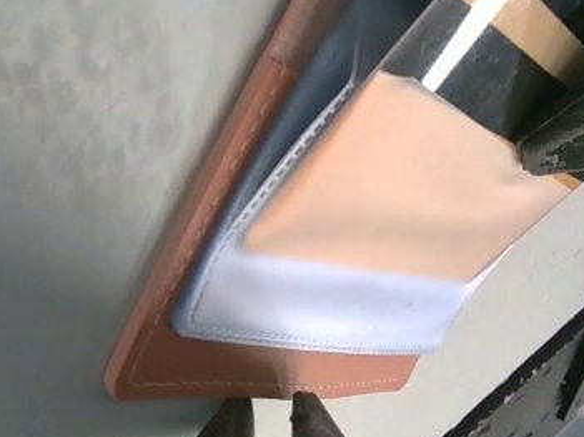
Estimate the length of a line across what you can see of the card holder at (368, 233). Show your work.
Physical size ≈ 7.3 cm
Edges: (254, 345), (568, 31)
Size in pixels = √((568 − 254)² + (345 − 31)²) = 444 px
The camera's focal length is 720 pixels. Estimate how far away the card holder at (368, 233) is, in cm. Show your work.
Depth = focal length × physical size ÷ size in pixels = 720 × 7.3 ÷ 444 = 11.8 cm
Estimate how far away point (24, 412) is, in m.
0.11
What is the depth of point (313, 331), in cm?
14.0
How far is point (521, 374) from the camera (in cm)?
31.2
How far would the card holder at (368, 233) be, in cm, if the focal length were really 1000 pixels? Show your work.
Depth = focal length × physical size ÷ size in pixels = 1000 × 7.3 ÷ 444 = 16.4 cm
